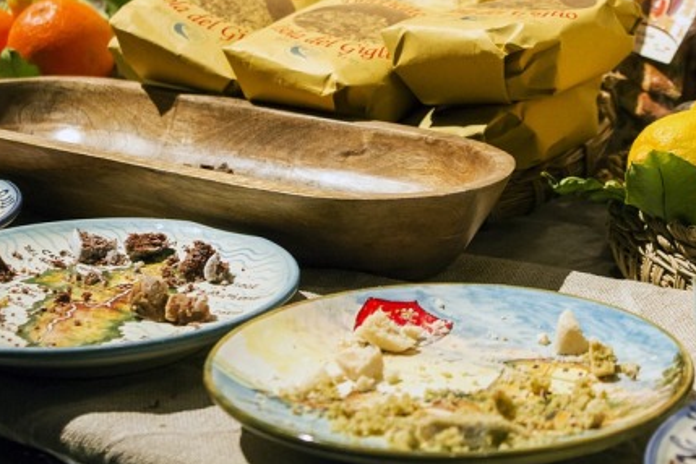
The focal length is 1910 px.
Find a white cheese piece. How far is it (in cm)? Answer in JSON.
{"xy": [388, 333], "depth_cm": 99.8}
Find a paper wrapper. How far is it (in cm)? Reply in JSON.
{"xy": [513, 47], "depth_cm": 120.8}
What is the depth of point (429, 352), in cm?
100.1
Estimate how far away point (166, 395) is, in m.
0.997
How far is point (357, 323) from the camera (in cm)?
101.9
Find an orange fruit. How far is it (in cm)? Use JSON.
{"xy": [64, 38], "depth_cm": 143.3}
